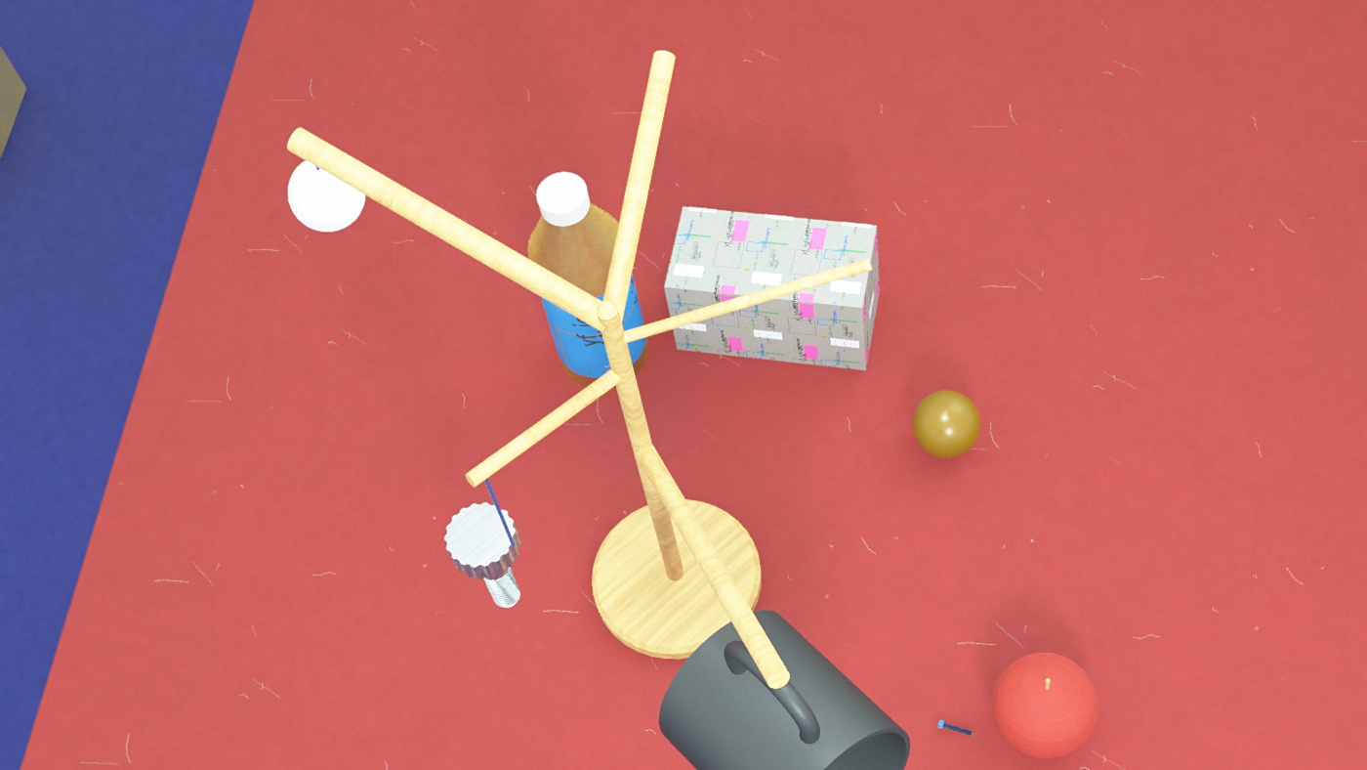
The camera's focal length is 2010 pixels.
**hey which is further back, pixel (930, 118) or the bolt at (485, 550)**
Pixel (930, 118).

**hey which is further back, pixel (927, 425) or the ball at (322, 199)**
Pixel (927, 425).

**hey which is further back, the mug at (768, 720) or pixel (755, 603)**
Pixel (755, 603).

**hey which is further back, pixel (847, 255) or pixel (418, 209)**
Pixel (847, 255).

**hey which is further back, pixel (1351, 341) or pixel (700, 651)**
Pixel (1351, 341).

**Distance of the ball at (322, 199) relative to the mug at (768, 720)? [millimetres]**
348 millimeters.

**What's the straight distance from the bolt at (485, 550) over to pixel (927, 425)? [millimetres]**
323 millimeters.

